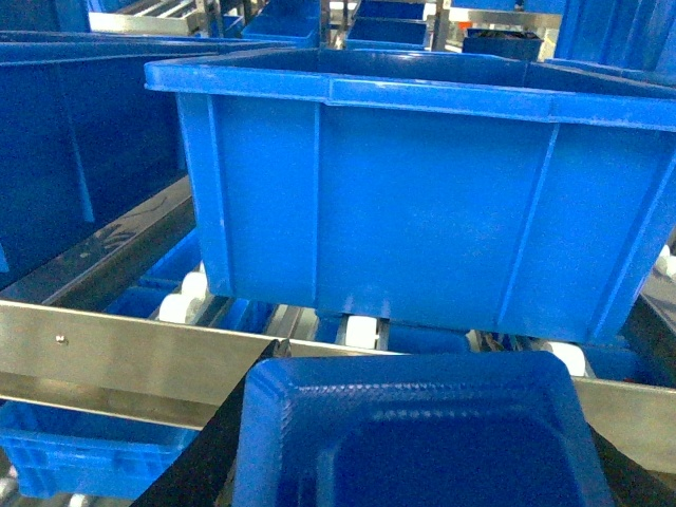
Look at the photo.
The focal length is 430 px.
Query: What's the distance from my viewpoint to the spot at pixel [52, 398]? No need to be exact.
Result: Depth: 324mm.
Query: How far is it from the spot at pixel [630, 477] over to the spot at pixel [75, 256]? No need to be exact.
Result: Roughly 384mm.
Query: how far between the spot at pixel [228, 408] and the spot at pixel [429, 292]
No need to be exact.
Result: That's roughly 232mm.
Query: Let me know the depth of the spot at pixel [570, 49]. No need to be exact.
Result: About 866mm from the camera.
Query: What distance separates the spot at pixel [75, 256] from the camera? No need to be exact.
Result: 343mm, roughly.
